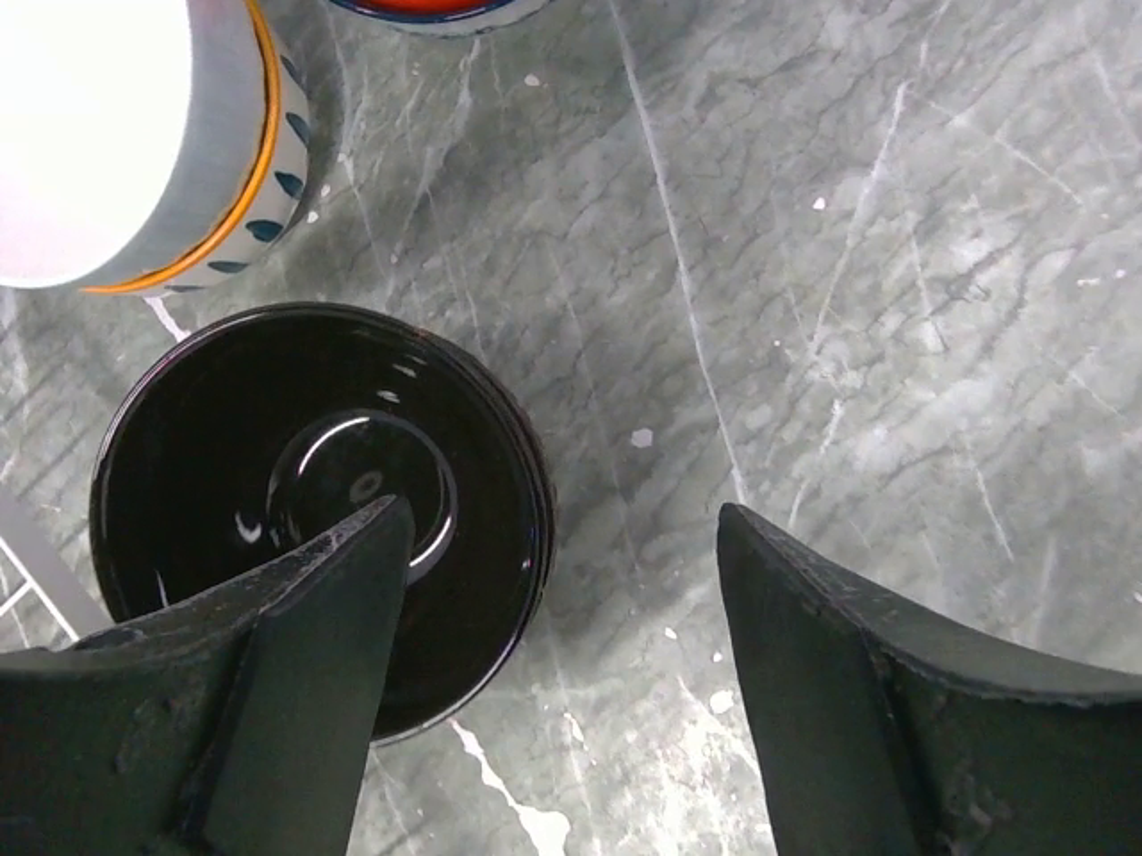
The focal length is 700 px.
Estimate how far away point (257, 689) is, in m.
0.082
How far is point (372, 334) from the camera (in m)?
0.174
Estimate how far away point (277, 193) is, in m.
0.216
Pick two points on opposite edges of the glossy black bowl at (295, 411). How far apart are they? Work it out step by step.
Physical size ≈ 11.1 cm
Edges: (121, 407), (538, 598)
Size in the image = √((538 − 121)² + (598 − 407)²) = 459 px
